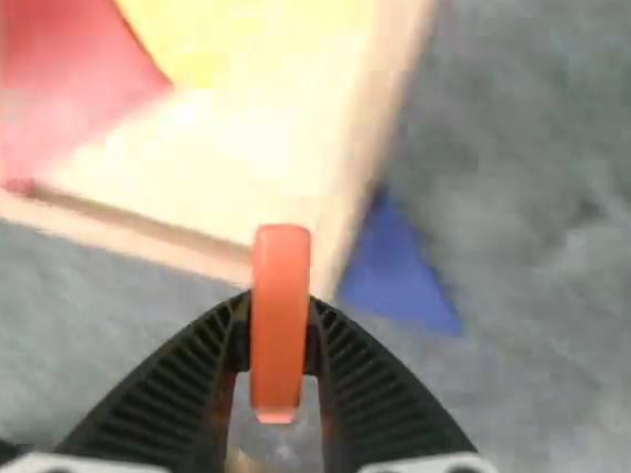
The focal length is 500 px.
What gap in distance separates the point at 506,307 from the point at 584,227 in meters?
0.040

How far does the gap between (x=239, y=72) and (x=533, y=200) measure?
10.6 centimetres

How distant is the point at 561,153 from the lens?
0.542 ft

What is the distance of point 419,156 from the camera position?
0.167 metres

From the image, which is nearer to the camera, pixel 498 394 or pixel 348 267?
pixel 348 267

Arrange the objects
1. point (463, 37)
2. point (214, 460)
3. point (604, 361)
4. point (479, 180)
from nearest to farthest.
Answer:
point (214, 460), point (463, 37), point (479, 180), point (604, 361)

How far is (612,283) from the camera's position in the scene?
188 mm

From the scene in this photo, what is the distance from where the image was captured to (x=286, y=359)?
0.362 feet

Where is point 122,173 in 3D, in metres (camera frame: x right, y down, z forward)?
(-0.065, -0.021, 0.167)

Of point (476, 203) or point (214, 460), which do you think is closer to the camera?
point (214, 460)

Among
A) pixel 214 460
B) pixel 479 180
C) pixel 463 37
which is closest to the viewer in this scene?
pixel 214 460

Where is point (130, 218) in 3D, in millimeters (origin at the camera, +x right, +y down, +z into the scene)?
(-63, -6, 171)

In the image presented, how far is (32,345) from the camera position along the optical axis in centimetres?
20.8

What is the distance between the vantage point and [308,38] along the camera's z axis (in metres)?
0.146

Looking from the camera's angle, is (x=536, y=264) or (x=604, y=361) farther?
(x=604, y=361)

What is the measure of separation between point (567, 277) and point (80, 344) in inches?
7.52

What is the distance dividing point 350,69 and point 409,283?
7.6 centimetres

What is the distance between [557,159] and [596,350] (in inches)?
3.31

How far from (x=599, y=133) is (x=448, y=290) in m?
0.071

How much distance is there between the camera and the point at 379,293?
18.2cm

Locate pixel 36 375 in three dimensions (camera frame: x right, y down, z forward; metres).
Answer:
(-0.121, 0.060, 0.216)

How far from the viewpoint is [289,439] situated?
228 millimetres

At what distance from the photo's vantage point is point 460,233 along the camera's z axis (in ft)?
0.589
